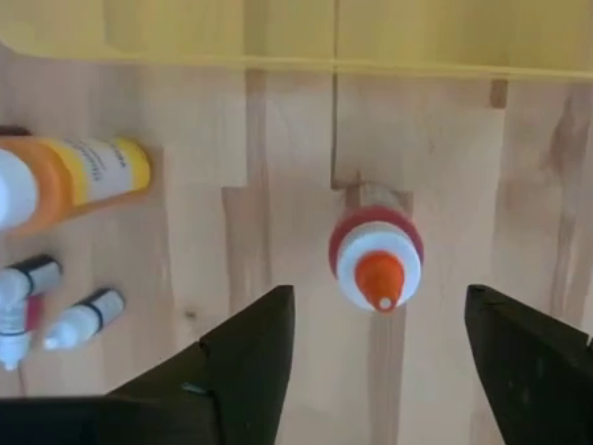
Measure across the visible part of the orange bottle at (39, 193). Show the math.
Real span ≈ 3.4 cm
Edges: (37, 137), (41, 228)
Span in the image = sqrt((41 - 37)^2 + (228 - 137)^2) = 91 px
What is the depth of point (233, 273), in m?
0.239
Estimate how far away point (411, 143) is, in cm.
22.2
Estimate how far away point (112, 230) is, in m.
0.233
